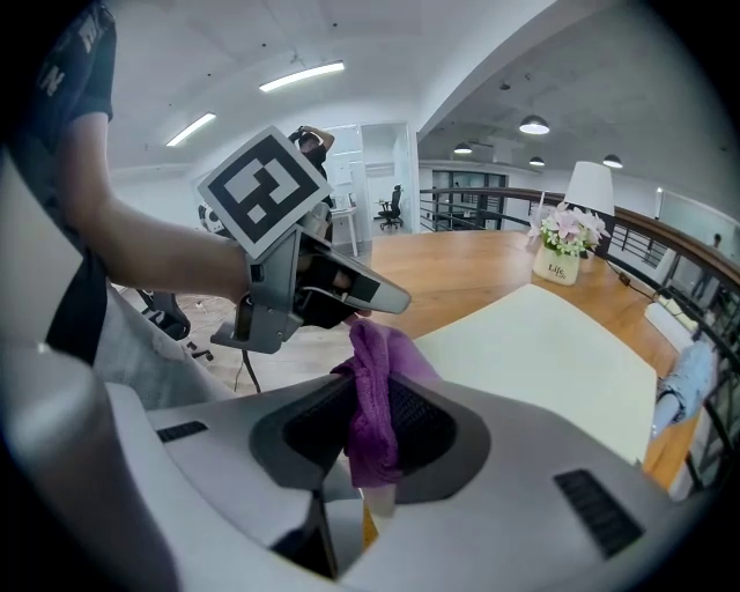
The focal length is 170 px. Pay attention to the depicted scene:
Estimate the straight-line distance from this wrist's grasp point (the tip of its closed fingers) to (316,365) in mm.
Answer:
1216

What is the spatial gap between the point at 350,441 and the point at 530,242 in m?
0.895

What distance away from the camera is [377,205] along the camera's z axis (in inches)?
182.72

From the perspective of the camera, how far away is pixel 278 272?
9.9cm

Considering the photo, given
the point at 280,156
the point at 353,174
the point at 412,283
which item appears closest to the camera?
the point at 280,156

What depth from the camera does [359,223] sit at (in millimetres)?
3541

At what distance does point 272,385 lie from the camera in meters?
1.025

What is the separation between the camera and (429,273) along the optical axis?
436 millimetres

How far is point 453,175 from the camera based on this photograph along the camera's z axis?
4576 mm

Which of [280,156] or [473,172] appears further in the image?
[473,172]

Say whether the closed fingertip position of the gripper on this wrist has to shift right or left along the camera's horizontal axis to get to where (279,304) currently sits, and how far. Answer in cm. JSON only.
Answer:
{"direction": "left", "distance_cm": 5.6}

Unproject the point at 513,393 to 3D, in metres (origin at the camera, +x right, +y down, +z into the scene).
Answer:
(0.115, 0.084, 0.108)

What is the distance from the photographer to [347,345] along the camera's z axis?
1.298 meters

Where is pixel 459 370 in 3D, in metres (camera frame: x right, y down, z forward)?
(0.077, 0.070, 0.138)

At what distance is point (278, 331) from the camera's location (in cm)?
13.0

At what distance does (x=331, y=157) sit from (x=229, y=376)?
3.841 meters

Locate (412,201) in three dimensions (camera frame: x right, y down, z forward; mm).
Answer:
(829, -1897, 3414)

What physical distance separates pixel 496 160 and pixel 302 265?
22.087 feet

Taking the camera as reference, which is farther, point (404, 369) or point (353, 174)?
point (353, 174)

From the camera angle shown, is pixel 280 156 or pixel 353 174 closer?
pixel 280 156

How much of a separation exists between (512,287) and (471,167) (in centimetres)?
609.5

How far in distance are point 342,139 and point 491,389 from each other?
13.584 ft

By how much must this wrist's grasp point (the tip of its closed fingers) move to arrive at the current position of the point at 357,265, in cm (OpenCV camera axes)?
(-0.4, -7.3, 2.5)

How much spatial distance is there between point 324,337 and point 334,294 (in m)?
1.364

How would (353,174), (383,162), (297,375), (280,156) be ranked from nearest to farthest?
(280,156) < (297,375) < (353,174) < (383,162)

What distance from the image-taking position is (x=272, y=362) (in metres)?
1.194

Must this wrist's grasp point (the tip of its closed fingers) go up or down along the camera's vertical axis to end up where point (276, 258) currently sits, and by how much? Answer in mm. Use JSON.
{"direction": "up", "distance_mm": 73}
